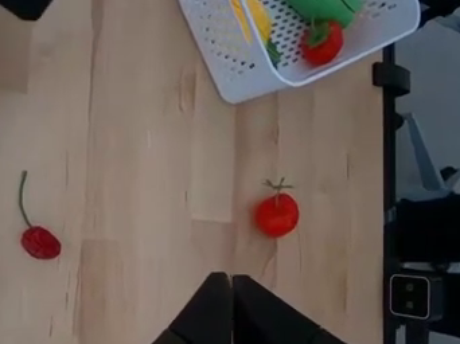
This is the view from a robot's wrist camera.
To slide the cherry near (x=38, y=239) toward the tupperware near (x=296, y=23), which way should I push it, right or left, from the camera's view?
right
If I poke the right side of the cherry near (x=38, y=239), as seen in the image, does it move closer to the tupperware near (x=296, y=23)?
no
